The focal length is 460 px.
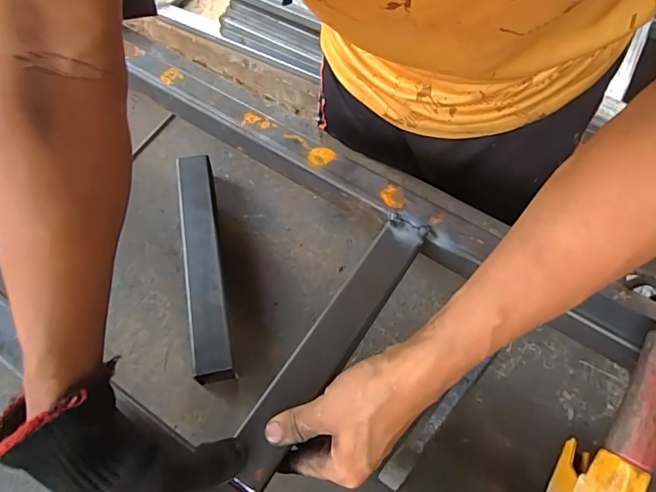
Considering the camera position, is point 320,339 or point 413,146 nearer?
point 320,339

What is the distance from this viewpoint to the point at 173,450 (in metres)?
0.302

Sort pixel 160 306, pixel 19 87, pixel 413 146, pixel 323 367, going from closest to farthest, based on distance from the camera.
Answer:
pixel 19 87 → pixel 323 367 → pixel 160 306 → pixel 413 146

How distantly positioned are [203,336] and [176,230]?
15.7cm

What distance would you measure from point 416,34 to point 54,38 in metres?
0.214

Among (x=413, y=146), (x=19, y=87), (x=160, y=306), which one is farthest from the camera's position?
(x=413, y=146)

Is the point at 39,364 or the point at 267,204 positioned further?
the point at 267,204

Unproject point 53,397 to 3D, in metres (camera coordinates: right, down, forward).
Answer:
(-0.164, 0.091, 0.273)

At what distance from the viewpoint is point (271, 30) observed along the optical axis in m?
1.431

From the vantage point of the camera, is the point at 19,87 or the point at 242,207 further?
the point at 242,207

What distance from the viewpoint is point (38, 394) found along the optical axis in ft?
0.885

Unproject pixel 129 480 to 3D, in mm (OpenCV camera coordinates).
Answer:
(-120, 142, 274)

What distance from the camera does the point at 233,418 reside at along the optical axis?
0.442 meters

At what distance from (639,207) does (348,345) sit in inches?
9.03

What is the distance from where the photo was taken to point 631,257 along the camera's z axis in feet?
0.869

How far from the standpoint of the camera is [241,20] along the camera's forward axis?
1.463 metres

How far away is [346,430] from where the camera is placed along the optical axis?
1.009 feet

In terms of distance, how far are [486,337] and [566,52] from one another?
0.249 m

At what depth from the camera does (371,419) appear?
301 mm

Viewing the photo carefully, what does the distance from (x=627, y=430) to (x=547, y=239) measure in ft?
0.664

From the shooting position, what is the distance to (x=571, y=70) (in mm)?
433

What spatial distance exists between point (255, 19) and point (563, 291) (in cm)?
142.4

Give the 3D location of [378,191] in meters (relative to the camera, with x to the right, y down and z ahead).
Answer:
(0.053, -0.056, 0.471)
